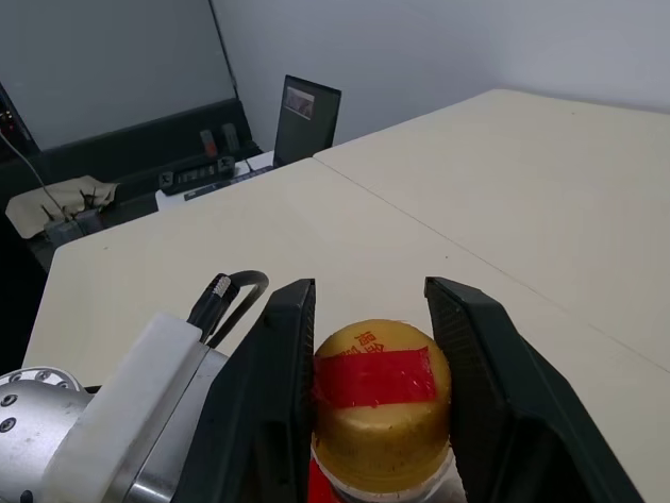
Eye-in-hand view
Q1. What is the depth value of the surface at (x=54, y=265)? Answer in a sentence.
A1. In this image, the depth of the surface at (x=54, y=265) is roughly 0.514 meters.

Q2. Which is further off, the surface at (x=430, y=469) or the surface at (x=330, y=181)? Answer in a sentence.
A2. Comparing how far the surface at (x=430, y=469) and the surface at (x=330, y=181) are from the camera, the farther is the surface at (x=330, y=181).

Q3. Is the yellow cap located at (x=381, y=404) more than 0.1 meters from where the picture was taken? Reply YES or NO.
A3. NO

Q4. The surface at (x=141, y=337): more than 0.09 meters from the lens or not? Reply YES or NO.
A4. YES

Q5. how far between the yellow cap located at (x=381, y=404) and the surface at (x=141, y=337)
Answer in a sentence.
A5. The segment joining the yellow cap located at (x=381, y=404) and the surface at (x=141, y=337) has a length of 0.087 meters.

